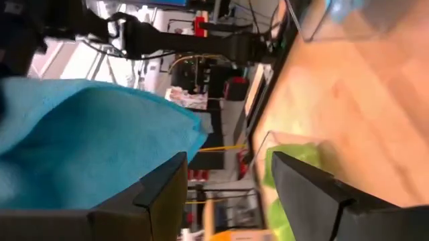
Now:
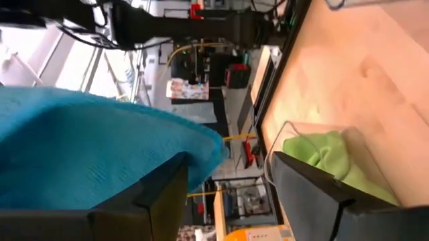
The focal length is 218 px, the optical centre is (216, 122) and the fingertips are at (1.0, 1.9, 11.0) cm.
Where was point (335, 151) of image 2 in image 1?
[309, 160]
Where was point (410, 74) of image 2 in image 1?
[367, 97]
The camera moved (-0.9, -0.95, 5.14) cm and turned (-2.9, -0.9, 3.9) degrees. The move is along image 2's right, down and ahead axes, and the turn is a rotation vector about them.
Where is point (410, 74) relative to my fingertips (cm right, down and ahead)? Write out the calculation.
In image 1: (367, 97)
Lens distortion: small
With the camera's turn undone = (367, 97) rotated by (2.9, 0.9, -3.9) degrees = (371, 75)
Parallax in x = 371 - 410 = -39 px
Pixels from centre = 371 - 216 = 155 px
Depth = (focal length * move right - pixels from centre * move ahead) / parallax = (218 * (-0.9) - 155 * 5.14) / (-39) = (-196.2 - 796.7) / (-39) = -992.9 / (-39) = 25.5 cm
Right of the camera ~ 23.0 cm
Down from the camera ~ -5.7 cm
Offset = (right, down, depth) - fingertips = (23.0, -5.7, 25.5) - (1.0, 1.9, 11.0) = (22.0, -7.6, 14.5) cm
Between the fingers? no
